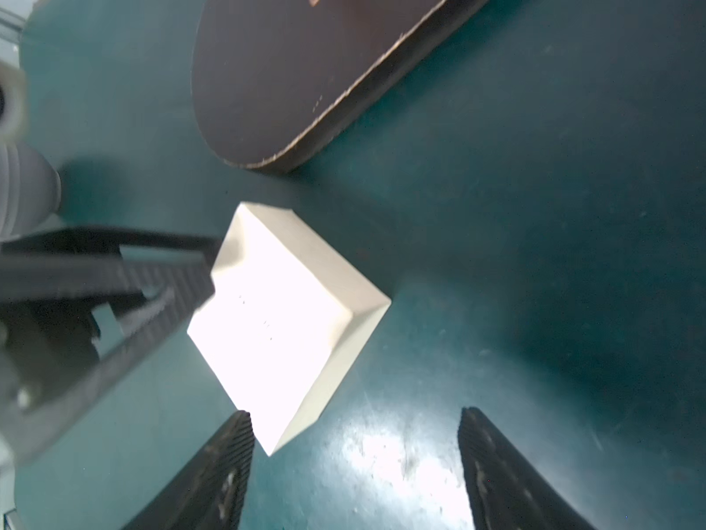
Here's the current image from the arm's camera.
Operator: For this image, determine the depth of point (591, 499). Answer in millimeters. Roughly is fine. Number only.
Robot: 109
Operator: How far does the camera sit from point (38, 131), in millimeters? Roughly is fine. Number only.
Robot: 422
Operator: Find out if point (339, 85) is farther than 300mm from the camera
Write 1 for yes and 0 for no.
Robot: 0
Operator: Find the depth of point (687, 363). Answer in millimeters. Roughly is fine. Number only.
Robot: 96
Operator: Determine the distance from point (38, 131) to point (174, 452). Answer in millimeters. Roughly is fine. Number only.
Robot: 486
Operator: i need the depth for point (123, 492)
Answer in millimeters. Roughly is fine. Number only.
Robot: 289
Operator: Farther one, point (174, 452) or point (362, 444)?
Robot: point (174, 452)
